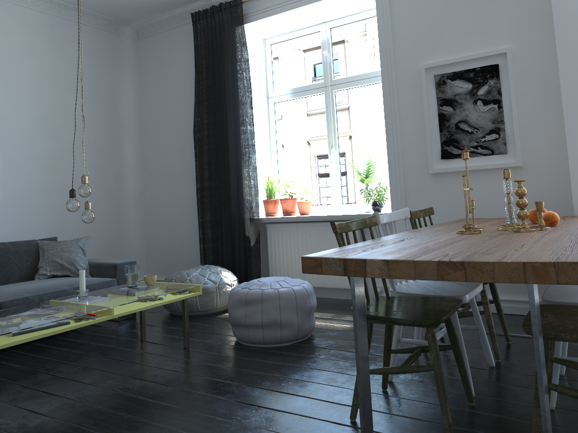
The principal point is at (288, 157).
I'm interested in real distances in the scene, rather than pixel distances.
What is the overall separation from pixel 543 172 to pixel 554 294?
1.58 m

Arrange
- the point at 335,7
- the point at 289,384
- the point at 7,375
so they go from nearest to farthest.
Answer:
the point at 289,384, the point at 7,375, the point at 335,7

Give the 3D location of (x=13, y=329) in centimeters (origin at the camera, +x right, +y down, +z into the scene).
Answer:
(-450, 282, 814)

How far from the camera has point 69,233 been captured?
16.7 feet

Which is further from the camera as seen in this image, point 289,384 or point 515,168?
point 515,168

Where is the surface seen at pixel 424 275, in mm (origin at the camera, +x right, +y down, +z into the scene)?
(430, 374, 1573)

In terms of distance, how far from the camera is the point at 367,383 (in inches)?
72.0

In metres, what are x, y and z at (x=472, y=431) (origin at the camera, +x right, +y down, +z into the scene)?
(0.71, 1.06, 1.91)

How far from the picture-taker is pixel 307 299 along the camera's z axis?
129 inches

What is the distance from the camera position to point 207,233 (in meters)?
5.09

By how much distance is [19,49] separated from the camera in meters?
4.84

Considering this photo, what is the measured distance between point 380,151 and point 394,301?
2676 millimetres

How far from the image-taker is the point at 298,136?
5314 millimetres

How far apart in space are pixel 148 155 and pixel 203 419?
4.12 metres

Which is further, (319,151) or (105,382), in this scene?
(319,151)

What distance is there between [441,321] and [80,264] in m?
3.41

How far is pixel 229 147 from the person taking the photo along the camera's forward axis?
5006 millimetres

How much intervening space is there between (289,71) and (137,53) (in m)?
1.98

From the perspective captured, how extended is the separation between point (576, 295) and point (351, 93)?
3.15 metres

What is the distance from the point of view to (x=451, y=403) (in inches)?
85.6

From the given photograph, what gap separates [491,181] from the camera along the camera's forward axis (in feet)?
12.3

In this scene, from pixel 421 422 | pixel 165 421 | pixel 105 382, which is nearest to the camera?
pixel 421 422

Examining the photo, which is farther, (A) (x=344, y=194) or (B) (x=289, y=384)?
(A) (x=344, y=194)
